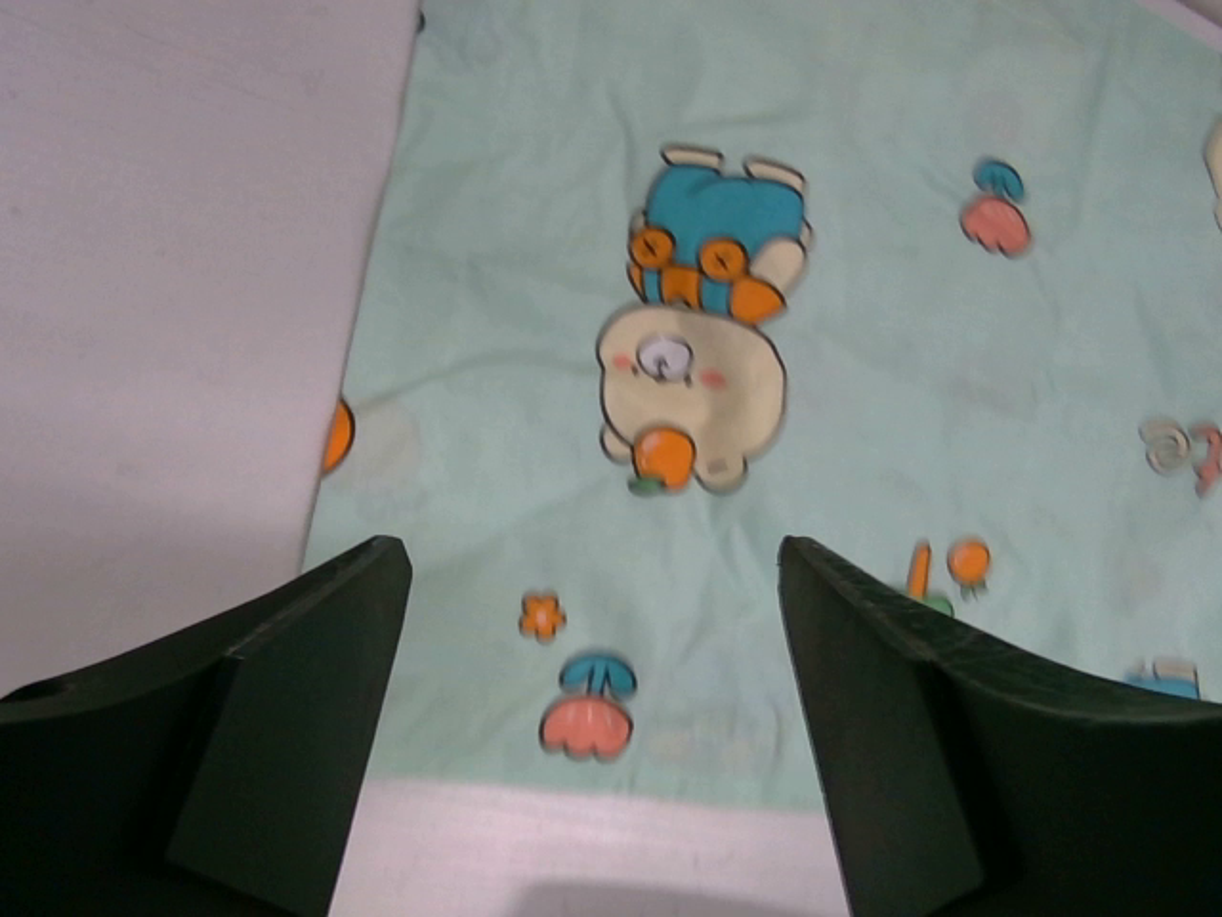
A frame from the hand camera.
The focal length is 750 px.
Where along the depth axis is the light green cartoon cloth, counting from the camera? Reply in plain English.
I'd estimate 261 millimeters.

